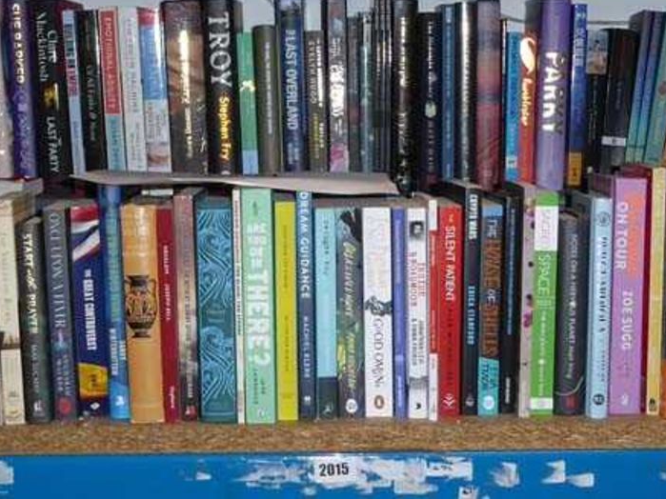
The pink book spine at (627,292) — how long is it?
0.20m
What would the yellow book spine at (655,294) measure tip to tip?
0.21m
